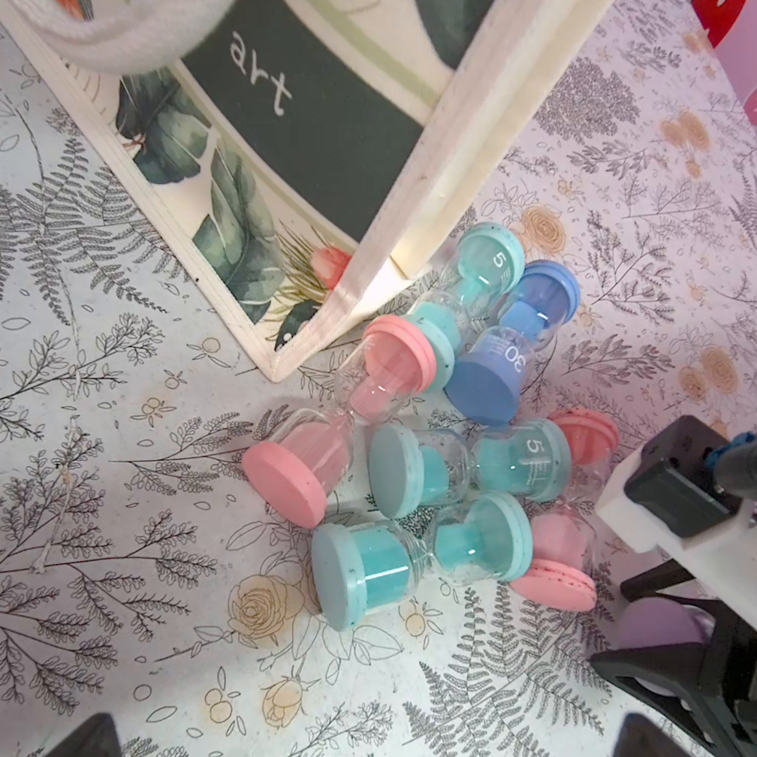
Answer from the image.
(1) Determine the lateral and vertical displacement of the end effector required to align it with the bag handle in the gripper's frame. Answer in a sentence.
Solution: Shift 0.064 m to the left and 0.118 m up.
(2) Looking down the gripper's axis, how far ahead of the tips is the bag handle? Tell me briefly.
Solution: Roughly 0.104 m ahead of the tips.
